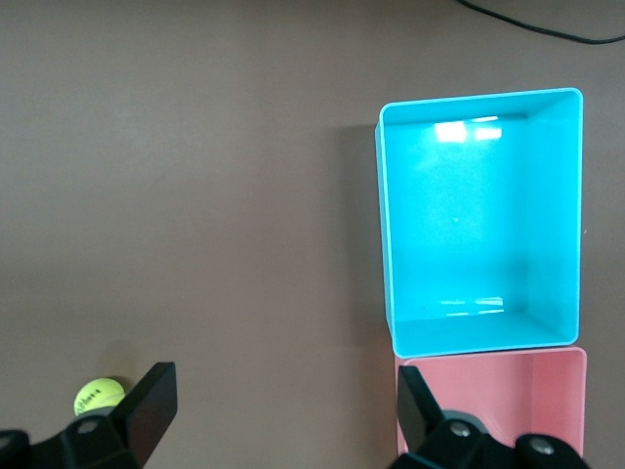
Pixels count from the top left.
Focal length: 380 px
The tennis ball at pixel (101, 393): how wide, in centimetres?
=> 4.6 centimetres.
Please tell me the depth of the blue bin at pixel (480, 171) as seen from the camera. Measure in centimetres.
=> 55.2 centimetres.
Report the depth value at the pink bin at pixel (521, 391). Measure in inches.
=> 23.5 inches.
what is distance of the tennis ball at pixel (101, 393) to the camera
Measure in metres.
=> 0.564 metres.
